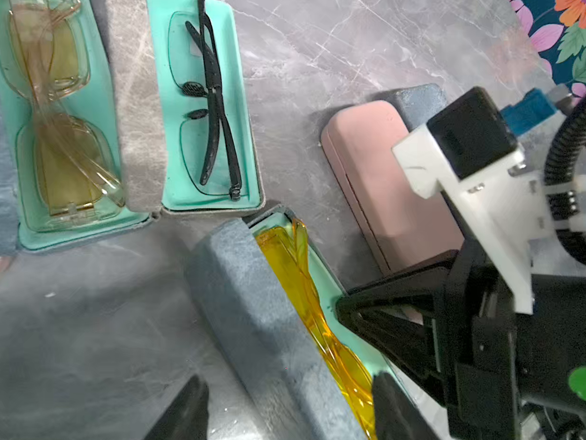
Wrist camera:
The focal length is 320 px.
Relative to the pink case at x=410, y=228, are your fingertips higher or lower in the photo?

Lower.

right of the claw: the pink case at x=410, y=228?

Yes.

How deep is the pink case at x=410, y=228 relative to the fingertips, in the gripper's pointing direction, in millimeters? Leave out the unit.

142

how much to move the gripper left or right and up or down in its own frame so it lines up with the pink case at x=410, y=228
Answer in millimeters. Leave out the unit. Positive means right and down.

(84, 31)

